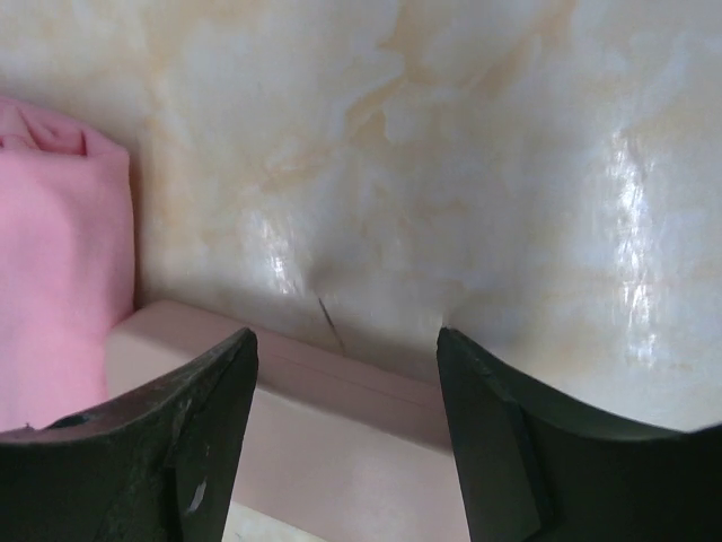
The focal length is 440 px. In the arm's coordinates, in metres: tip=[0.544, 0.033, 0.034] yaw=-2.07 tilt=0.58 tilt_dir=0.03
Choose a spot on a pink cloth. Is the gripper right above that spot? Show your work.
Pink cloth: pixel (65, 211)
Spot straight below the gripper: (359, 321)
Gap right in the picture ≈ -0.089 m
Gap up in the picture ≈ 0.039 m
Picture right, in the arm's axes = (cos(yaw), sin(yaw)) = (cos(-2.07), sin(-2.07)) = (-0.479, -0.878)
Picture up, in the arm's axes = (-sin(yaw), cos(yaw)) = (0.878, -0.479)
Move = gap right × picture right + gap up × picture up = -0.089 × (-0.479, -0.878) + 0.039 × (0.878, -0.479) = (0.077, 0.059) m
New position = tip + move = (0.544, 0.033) + (0.077, 0.059) = (0.621, 0.092) m
Length of the move = √(0.077² + 0.059²) = 0.097 m
Lined up (within 0.02 m)? 0.097 ≥ 0.02, so no
